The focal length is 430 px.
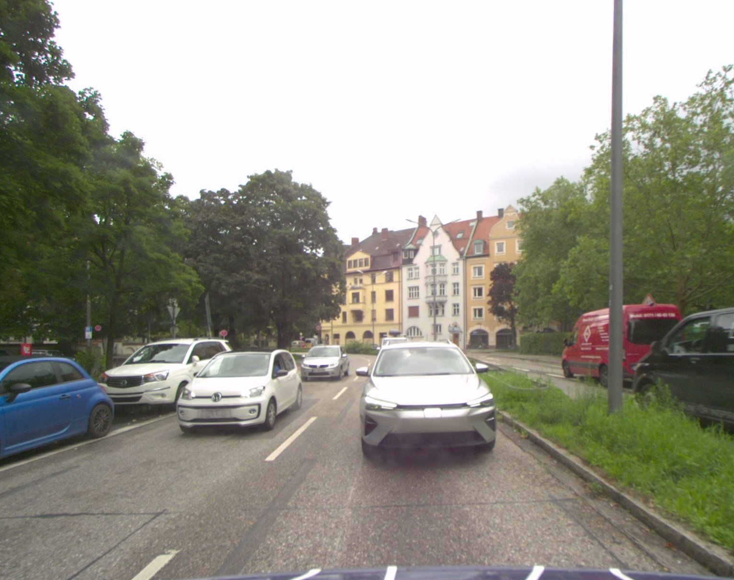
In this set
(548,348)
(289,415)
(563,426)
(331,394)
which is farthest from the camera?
(548,348)

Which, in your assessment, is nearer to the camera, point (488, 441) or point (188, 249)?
point (488, 441)

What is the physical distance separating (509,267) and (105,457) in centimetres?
6277

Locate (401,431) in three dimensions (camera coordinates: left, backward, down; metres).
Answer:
(-0.40, -4.73, 1.60)

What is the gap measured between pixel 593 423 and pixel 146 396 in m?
9.20

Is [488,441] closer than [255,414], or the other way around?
[488,441]

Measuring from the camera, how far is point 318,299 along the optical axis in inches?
1599

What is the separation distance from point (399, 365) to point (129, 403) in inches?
254

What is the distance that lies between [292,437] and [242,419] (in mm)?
986

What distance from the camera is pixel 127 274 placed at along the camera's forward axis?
20.5 metres

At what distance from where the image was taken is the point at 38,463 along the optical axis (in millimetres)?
6592

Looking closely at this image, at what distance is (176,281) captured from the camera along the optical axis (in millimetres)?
19334

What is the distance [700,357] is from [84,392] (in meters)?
9.95

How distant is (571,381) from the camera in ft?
52.9

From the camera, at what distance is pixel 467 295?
73993mm

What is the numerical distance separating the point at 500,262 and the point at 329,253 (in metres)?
41.2

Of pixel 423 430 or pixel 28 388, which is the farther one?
pixel 28 388

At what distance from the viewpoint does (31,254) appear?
36.8ft

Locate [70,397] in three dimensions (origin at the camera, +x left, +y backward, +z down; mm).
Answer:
(4777, -7165, 1754)

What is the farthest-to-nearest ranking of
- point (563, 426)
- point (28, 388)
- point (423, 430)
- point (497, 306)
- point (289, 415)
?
point (497, 306) → point (289, 415) → point (28, 388) → point (563, 426) → point (423, 430)

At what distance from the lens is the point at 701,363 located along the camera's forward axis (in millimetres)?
6090

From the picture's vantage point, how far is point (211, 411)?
7218 millimetres

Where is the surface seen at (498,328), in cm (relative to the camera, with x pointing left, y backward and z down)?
(-2204, -7086, 647)
